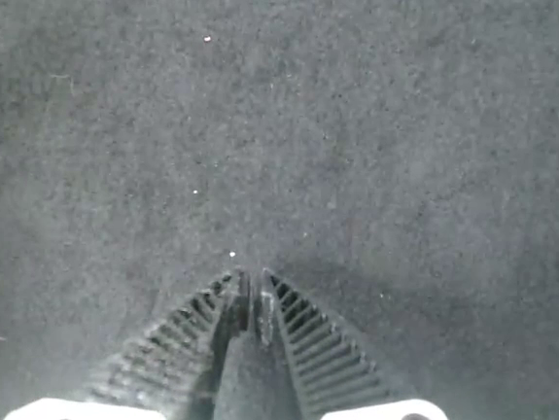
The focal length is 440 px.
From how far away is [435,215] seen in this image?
14.2cm

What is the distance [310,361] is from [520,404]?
0.270 ft

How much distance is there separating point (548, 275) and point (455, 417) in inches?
2.04

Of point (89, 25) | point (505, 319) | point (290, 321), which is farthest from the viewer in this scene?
point (89, 25)

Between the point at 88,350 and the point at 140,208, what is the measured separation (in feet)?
0.157

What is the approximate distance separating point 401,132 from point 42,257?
130mm

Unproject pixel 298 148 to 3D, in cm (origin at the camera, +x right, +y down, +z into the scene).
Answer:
(0.7, -2.1, 14.9)

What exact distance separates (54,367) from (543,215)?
0.160m

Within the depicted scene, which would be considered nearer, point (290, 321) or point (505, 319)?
point (290, 321)

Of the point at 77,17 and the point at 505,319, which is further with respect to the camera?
the point at 77,17

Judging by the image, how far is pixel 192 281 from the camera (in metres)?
0.138

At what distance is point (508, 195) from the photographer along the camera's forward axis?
14.0cm

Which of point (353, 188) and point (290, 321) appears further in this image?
point (353, 188)

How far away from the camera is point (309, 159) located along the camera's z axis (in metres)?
0.148

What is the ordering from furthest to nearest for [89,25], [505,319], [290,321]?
[89,25] > [505,319] > [290,321]

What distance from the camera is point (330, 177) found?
0.481 ft

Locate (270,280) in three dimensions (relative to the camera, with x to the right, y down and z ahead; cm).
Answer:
(-0.2, 2.0, 12.4)

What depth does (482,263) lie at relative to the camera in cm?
13.9

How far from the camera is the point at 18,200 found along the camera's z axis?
6.17 inches

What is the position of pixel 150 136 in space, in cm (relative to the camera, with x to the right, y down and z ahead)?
(-4.5, -2.6, 15.4)

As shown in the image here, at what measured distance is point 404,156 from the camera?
0.145 metres

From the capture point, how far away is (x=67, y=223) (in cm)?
15.4

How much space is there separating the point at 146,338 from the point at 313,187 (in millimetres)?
74
